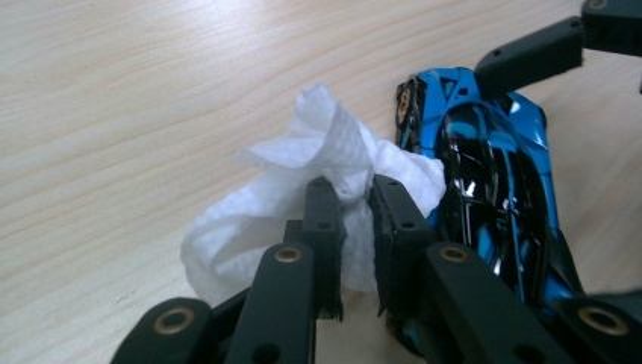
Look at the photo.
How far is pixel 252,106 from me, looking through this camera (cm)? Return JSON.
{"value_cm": 16.2}
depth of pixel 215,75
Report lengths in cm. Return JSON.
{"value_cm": 16.7}
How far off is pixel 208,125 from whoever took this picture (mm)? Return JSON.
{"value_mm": 154}
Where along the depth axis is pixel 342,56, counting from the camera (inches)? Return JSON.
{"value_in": 7.3}
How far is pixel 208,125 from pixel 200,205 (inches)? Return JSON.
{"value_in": 1.6}
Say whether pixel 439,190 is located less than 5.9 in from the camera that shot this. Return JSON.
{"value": true}
